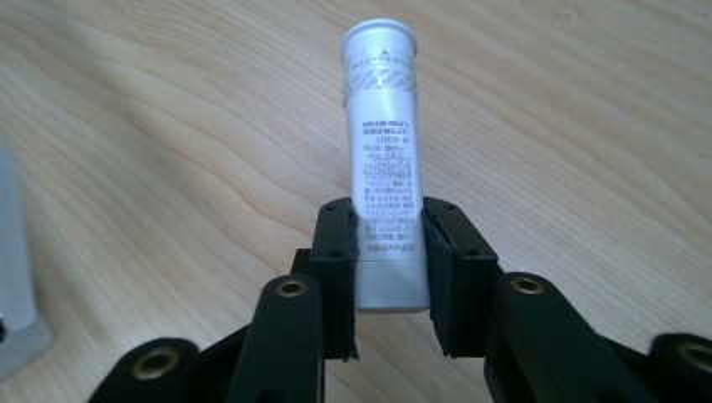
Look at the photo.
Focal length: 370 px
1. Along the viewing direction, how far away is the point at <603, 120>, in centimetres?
17.0
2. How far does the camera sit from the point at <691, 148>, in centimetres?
16.3
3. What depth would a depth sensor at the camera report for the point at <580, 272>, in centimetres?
13.9
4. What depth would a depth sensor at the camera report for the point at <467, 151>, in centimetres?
16.3
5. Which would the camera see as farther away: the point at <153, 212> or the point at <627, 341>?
point at <153, 212>
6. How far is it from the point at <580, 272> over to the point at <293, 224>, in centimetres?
11.4
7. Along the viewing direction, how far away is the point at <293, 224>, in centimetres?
15.0
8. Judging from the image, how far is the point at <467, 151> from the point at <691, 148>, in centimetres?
10.0
